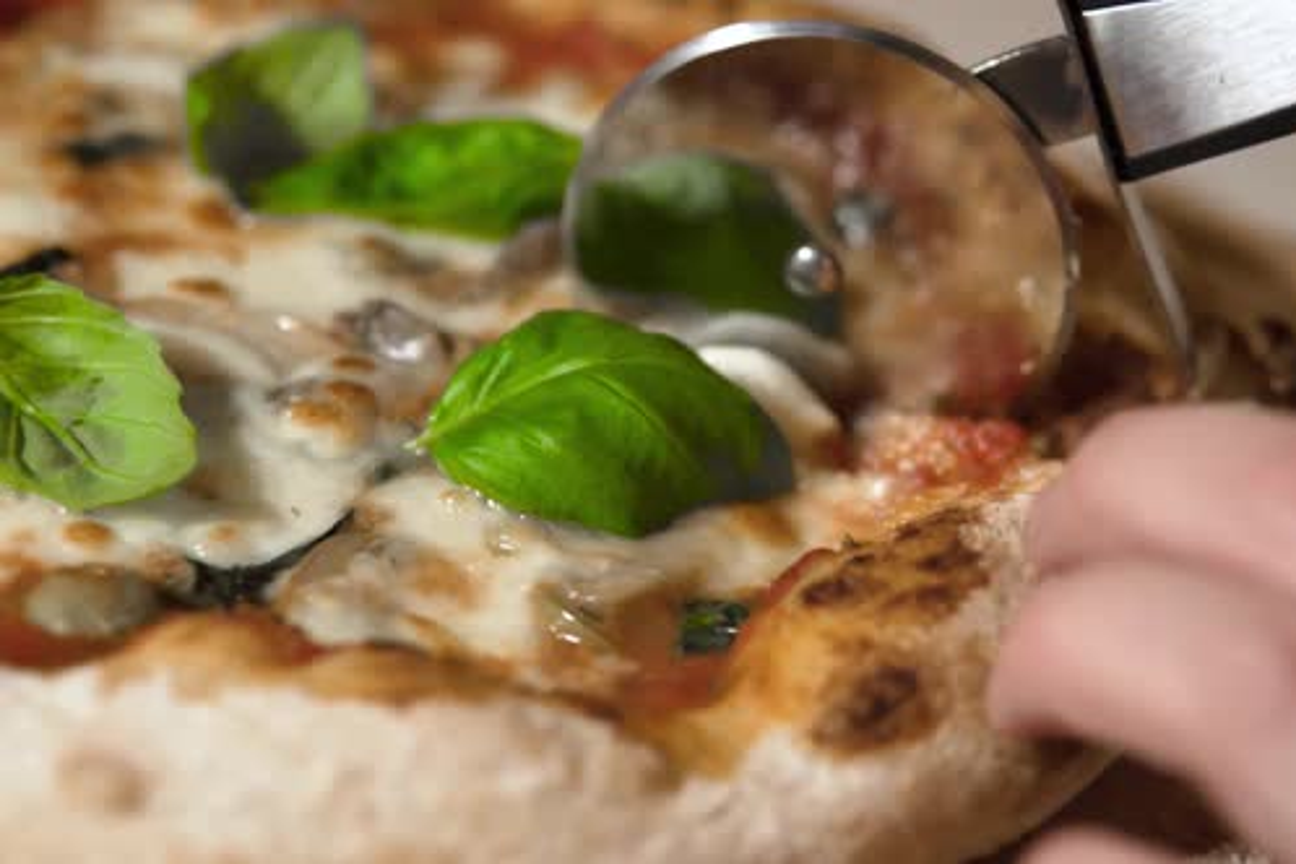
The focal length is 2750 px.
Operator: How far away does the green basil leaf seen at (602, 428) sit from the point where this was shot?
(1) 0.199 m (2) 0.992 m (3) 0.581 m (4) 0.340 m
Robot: 4
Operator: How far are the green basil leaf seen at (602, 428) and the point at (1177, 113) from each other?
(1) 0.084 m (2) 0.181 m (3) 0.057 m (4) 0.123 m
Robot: 1
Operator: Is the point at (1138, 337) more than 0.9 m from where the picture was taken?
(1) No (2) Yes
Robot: 1
